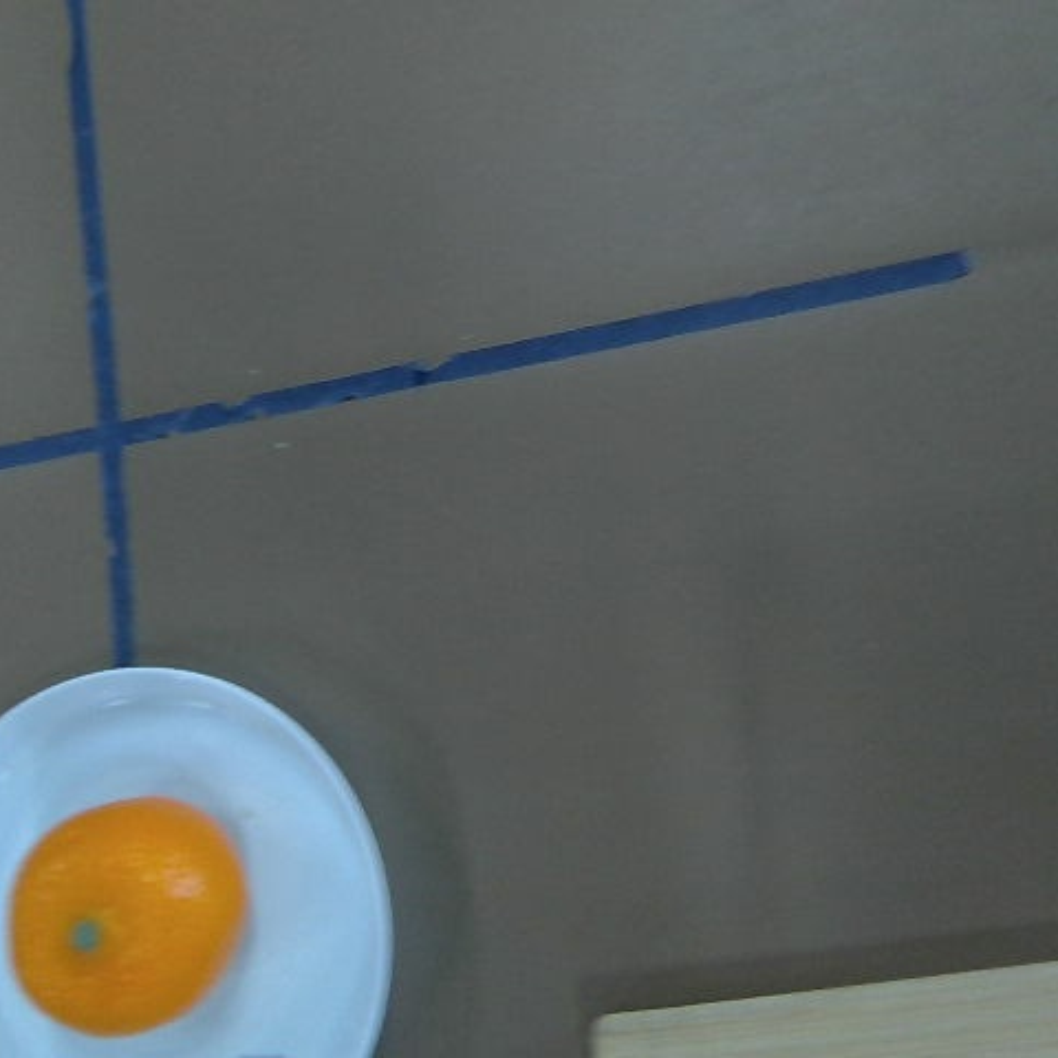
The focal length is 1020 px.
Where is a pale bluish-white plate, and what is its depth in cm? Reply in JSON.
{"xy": [124, 732], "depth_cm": 38.3}
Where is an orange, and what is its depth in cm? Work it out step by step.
Pixel: (128, 898)
Opposite edges: (12, 915), (243, 915)
Size in the image = 243 - 12 = 231 px
Physical size ≈ 7.6 cm
Depth = focal length · physical size / size in the image = 1020 · 7.6 / 231 = 33.6 cm
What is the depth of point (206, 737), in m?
0.377
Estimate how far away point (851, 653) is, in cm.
34.7
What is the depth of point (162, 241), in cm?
41.3
